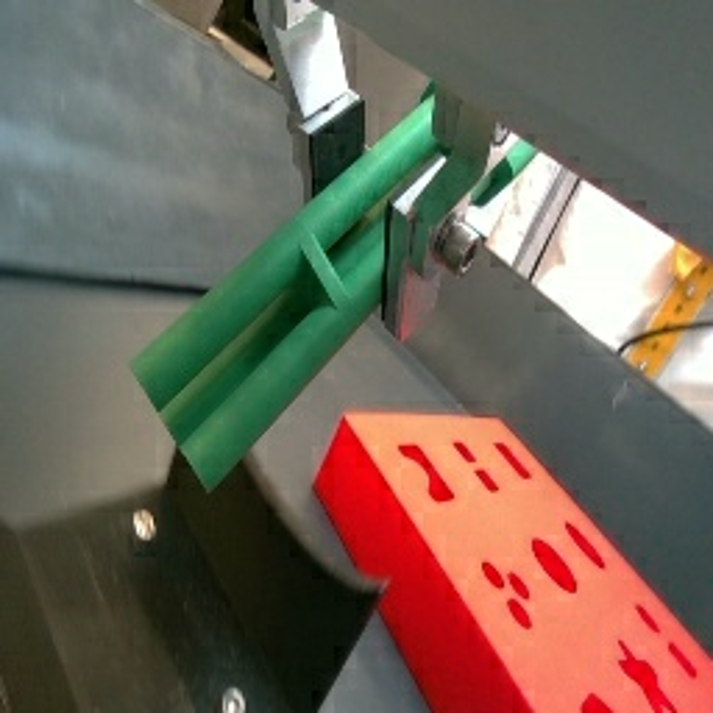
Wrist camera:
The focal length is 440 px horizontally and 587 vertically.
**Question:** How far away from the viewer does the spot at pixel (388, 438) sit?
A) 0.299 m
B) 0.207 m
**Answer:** A

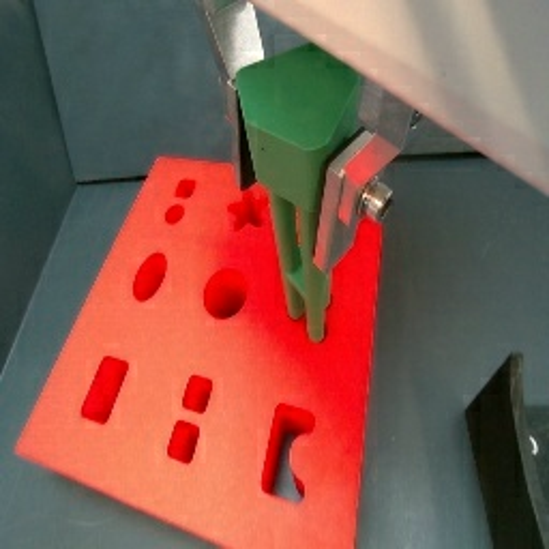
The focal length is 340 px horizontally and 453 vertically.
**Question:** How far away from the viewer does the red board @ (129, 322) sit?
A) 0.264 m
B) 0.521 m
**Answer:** A

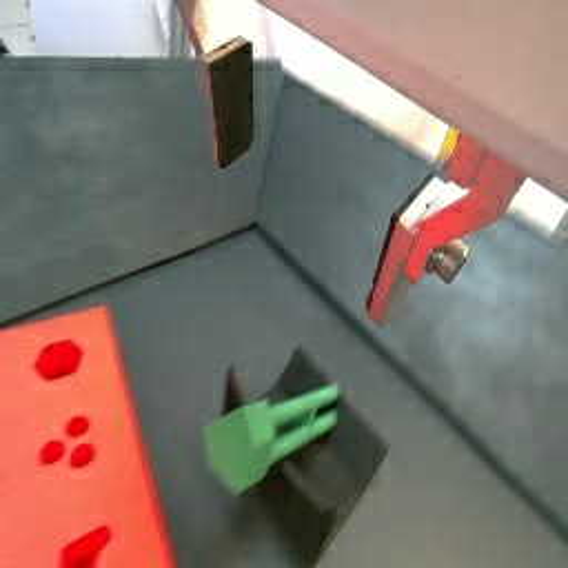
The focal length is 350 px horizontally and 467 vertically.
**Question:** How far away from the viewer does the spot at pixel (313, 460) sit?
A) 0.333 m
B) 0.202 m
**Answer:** A

